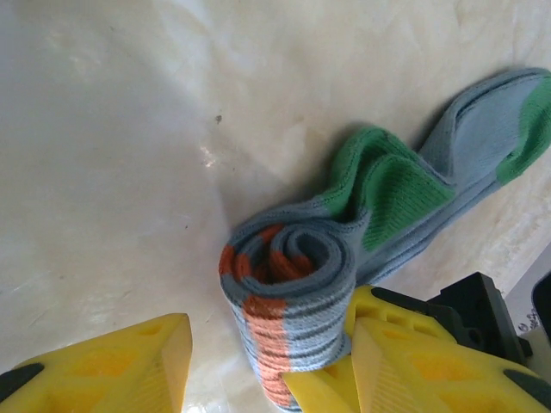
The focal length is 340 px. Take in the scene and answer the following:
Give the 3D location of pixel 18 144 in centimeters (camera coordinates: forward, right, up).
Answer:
(6.3, -4.7, 1.2)

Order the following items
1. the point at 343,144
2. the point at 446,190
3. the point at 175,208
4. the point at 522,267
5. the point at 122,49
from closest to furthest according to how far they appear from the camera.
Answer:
the point at 122,49, the point at 175,208, the point at 343,144, the point at 446,190, the point at 522,267

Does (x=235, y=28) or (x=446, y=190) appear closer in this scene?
(x=235, y=28)

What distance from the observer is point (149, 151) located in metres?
0.079

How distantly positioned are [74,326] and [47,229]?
0.104 feet

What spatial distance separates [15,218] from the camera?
68 mm

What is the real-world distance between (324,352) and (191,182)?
6.8 centimetres

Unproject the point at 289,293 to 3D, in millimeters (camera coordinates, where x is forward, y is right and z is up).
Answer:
(91, 5, -23)

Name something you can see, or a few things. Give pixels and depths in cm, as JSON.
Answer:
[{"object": "table", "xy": [103, 129], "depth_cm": 7.0}, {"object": "sock", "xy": [388, 190], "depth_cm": 12.7}]

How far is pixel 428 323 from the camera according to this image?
0.136 metres

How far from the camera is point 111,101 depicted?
0.069 metres

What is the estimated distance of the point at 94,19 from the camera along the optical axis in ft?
0.198

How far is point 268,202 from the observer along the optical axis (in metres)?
0.111

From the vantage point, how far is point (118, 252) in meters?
0.087

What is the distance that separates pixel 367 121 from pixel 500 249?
0.333 metres

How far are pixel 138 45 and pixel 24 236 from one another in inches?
1.83

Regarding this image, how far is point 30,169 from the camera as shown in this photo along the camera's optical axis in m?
0.066

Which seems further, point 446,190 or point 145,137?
point 446,190
